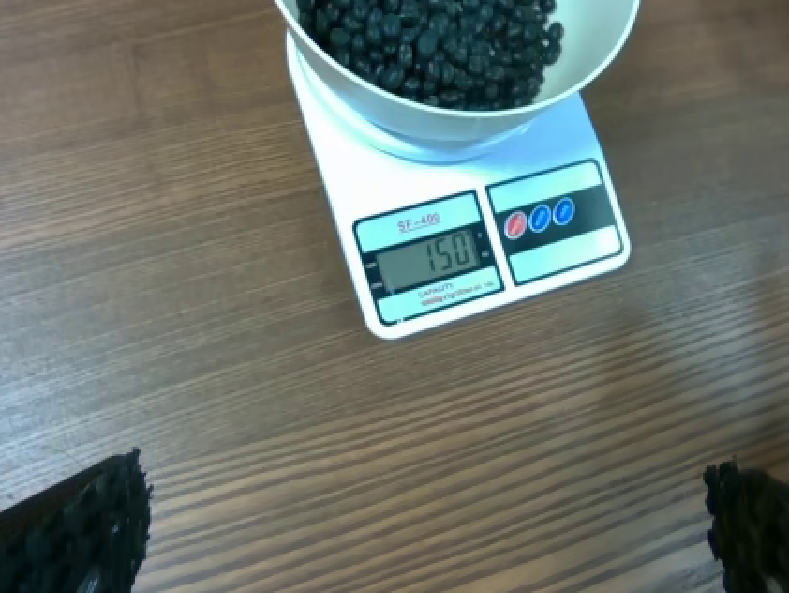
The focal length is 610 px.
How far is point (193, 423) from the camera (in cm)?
29.3
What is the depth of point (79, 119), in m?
0.313
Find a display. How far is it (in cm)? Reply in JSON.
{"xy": [445, 256], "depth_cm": 31.4}
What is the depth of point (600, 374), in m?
0.336
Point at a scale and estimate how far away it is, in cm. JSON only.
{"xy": [482, 224], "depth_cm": 31.9}
